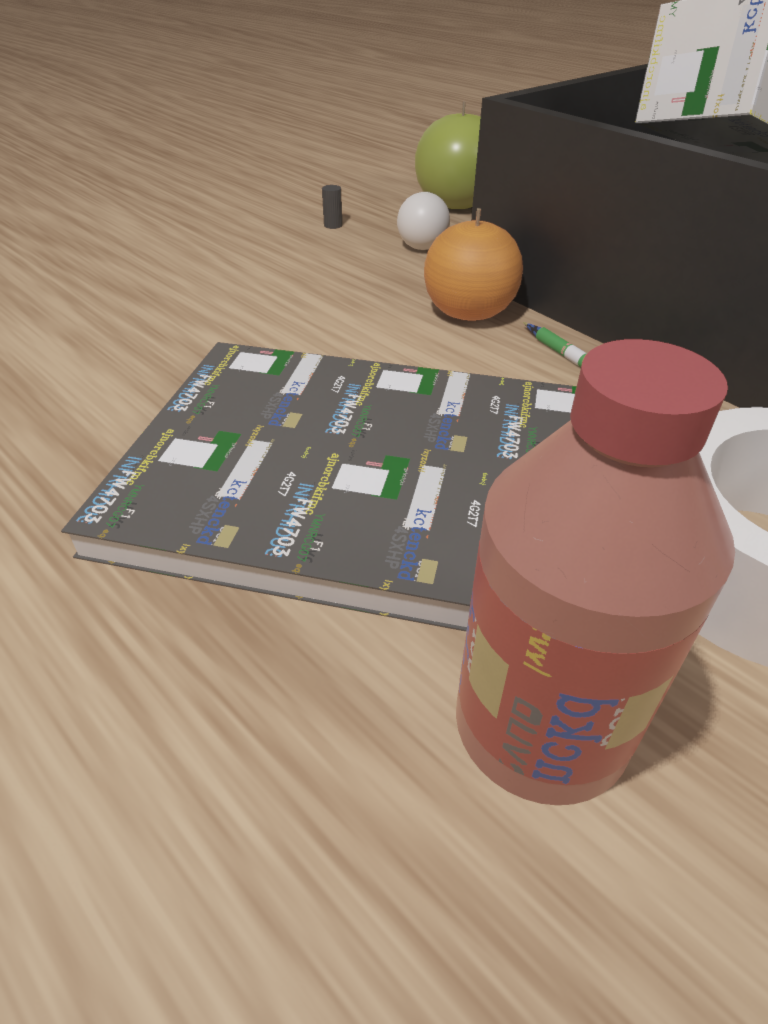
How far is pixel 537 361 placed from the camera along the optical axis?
422 millimetres

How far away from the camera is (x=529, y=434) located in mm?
338

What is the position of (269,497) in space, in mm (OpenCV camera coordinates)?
(-52, -7, 302)

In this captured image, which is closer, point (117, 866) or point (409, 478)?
point (117, 866)

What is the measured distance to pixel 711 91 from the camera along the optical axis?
1.224ft

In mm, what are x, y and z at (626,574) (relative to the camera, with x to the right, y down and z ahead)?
(54, 14, 149)

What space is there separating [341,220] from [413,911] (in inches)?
21.25

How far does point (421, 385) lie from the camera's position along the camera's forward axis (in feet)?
1.215

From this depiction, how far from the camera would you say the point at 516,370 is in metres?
0.414

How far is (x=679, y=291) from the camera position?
1.256 ft

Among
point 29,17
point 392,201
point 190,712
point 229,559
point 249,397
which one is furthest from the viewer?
point 29,17

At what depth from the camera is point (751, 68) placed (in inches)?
14.04

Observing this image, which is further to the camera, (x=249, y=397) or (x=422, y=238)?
(x=422, y=238)

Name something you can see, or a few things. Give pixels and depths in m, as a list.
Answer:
- bottle (594, 576): 0.150 m
- book (320, 480): 0.311 m

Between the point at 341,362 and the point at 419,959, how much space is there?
294 millimetres

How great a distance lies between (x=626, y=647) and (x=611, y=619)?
1.2 centimetres

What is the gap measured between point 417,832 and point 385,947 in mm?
33

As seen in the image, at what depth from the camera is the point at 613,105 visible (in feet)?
1.637
